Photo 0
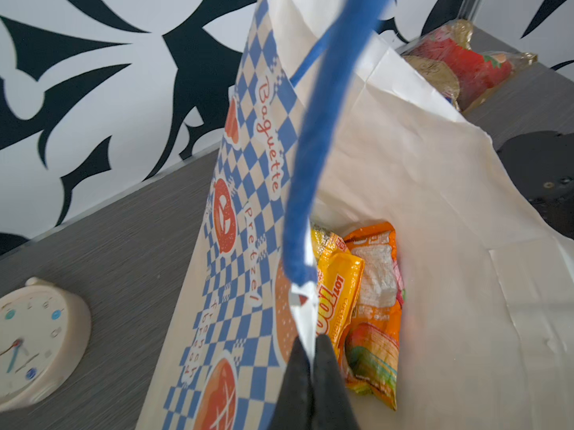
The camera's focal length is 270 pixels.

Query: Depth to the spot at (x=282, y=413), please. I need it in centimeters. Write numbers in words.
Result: six centimetres
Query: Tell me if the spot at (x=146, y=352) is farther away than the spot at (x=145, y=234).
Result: nope
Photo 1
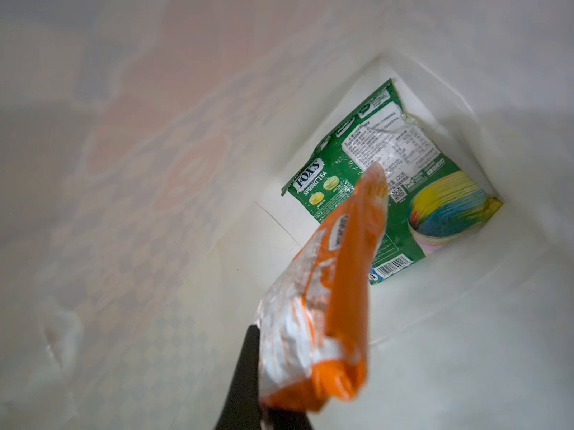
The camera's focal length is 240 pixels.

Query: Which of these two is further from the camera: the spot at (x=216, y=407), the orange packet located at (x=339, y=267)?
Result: the spot at (x=216, y=407)
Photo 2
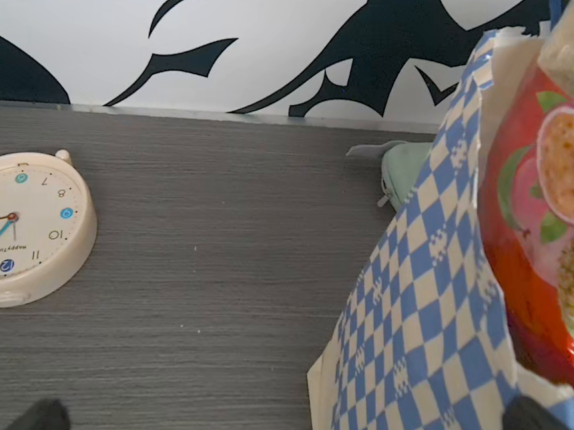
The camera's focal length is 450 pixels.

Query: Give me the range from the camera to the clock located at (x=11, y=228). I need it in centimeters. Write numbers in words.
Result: thirty-seven centimetres
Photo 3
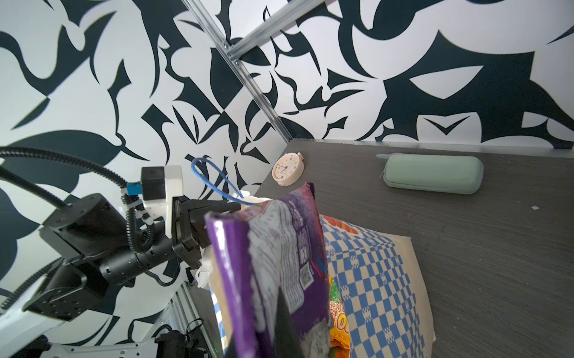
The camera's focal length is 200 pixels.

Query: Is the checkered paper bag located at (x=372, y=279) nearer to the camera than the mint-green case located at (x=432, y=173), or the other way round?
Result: the checkered paper bag
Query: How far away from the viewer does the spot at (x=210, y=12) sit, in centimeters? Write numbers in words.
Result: sixty-five centimetres
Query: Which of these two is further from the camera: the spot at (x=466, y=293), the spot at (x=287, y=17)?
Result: the spot at (x=287, y=17)
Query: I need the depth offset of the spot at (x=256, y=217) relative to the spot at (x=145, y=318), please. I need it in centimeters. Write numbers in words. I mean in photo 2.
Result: six centimetres
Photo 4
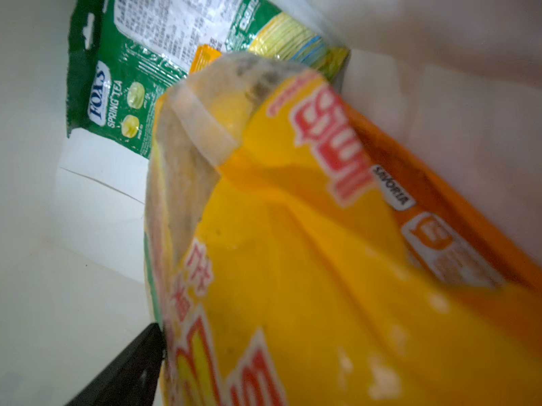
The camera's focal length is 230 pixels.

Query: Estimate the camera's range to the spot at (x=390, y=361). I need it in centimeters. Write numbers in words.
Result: five centimetres
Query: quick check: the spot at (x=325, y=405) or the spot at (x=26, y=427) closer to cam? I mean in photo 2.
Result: the spot at (x=26, y=427)
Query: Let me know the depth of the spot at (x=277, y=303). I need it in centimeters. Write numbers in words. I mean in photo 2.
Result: forty centimetres
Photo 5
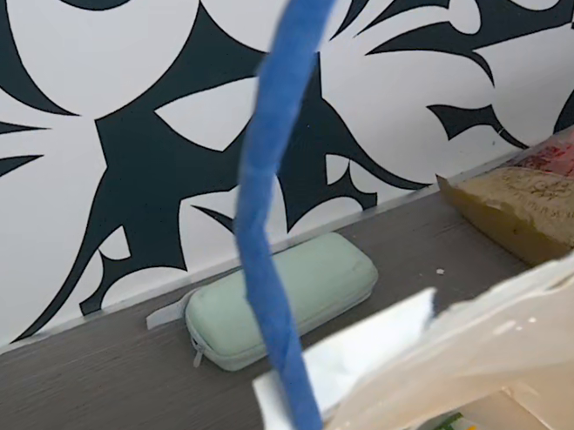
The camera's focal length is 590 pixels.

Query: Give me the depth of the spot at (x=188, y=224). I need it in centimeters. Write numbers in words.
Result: sixty-one centimetres
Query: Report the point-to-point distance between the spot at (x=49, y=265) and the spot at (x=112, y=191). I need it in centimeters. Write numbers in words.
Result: ten centimetres
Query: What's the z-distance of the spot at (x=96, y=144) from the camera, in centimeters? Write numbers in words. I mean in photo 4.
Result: twenty centimetres
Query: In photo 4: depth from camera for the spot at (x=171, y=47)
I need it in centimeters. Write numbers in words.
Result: fifteen centimetres
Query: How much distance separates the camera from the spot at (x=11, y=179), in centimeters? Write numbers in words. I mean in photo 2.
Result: forty centimetres
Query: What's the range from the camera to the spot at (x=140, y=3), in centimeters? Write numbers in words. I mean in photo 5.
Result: forty-nine centimetres
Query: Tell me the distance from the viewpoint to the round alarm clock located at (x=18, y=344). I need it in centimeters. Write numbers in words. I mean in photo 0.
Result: thirty-five centimetres
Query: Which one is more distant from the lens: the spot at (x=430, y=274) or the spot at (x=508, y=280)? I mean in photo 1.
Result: the spot at (x=430, y=274)
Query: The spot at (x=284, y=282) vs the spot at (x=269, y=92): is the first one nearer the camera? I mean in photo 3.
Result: yep
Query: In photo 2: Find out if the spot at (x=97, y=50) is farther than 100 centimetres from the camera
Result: nope
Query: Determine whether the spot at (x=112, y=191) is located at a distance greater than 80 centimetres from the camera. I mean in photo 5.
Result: nope
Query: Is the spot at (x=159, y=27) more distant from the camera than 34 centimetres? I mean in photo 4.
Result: nope
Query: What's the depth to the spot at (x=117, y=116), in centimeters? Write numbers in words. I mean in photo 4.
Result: eighteen centimetres
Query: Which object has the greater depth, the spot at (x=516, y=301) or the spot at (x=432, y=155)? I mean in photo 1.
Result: the spot at (x=432, y=155)
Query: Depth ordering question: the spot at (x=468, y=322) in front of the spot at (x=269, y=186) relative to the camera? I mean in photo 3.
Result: yep
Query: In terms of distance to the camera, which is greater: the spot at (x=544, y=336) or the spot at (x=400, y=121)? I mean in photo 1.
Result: the spot at (x=400, y=121)
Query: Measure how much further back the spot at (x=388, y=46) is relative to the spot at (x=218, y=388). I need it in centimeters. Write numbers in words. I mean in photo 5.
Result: thirteen centimetres
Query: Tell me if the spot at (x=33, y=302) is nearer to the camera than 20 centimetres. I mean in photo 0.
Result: nope
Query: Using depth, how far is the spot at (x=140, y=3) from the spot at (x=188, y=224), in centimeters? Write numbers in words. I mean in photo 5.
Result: twenty-two centimetres
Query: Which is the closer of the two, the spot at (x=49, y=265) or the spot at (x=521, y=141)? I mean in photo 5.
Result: the spot at (x=49, y=265)
